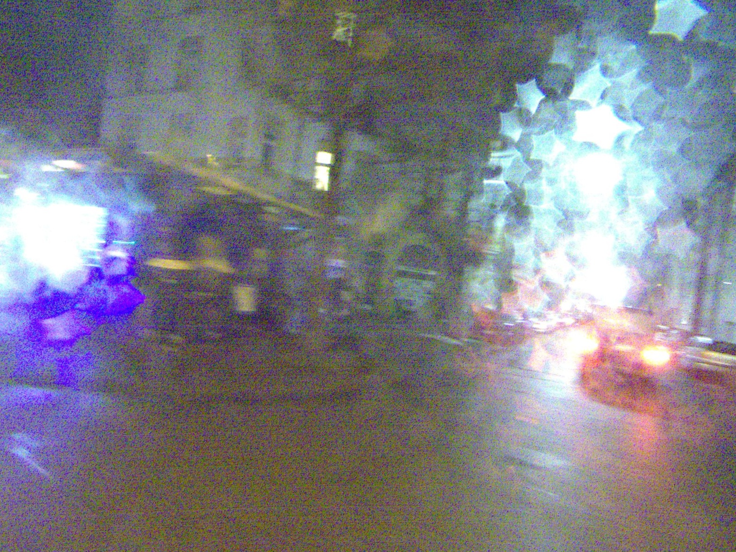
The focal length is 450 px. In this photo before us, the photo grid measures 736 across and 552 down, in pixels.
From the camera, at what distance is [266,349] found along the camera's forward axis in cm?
776

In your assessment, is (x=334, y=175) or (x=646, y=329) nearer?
(x=334, y=175)

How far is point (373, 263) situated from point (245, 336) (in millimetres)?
15458

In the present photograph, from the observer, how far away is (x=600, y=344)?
36.9 feet

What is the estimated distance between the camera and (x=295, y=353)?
752 cm

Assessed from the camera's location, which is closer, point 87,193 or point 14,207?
point 87,193

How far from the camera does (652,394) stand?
1040cm

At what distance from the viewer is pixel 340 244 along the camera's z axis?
55.4ft

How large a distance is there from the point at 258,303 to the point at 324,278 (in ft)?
6.32

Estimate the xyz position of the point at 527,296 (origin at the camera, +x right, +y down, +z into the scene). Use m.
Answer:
(17.20, 2.16, 48.66)

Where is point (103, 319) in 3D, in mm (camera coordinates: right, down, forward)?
(-4539, 723, 7863)

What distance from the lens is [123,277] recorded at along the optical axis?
782cm

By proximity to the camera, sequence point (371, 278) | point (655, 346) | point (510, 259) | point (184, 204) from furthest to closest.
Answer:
1. point (510, 259)
2. point (371, 278)
3. point (655, 346)
4. point (184, 204)

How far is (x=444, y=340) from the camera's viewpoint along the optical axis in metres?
14.4

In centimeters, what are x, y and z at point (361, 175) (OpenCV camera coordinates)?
(-10, -157, 746)

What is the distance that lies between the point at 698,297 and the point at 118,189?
46.9 meters

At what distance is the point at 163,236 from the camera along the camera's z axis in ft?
26.0

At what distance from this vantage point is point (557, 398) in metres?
8.22

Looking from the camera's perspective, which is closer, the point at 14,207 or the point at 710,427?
the point at 710,427

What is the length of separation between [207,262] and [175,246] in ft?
2.41

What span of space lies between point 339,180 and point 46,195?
18.3 ft

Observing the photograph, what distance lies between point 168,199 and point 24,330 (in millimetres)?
2894

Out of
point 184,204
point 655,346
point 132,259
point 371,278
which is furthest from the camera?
point 371,278
